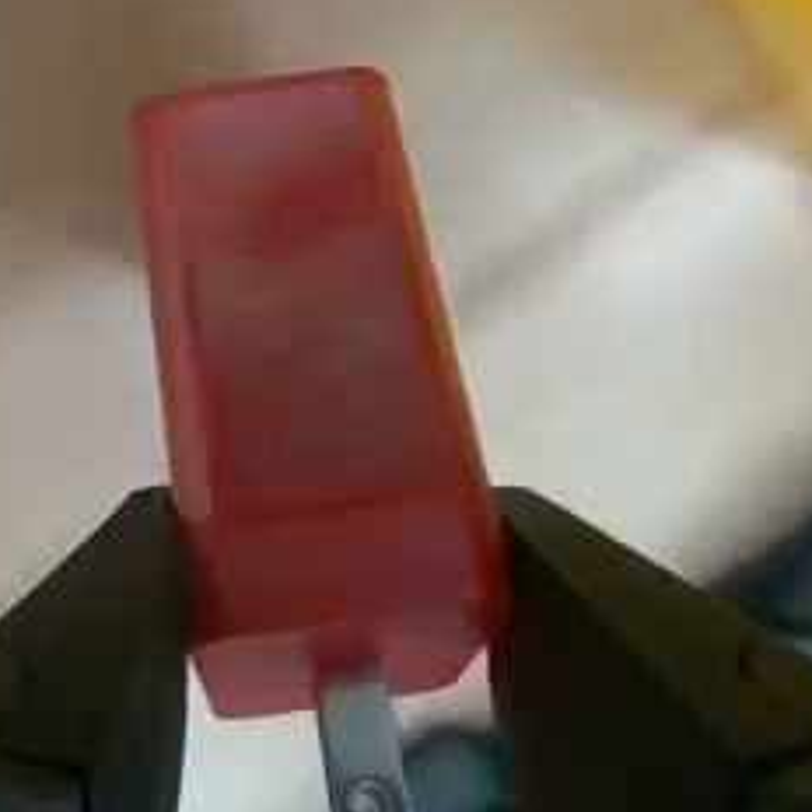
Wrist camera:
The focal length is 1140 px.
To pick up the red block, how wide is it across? 0.025 meters
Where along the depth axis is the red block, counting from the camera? 0.095 meters
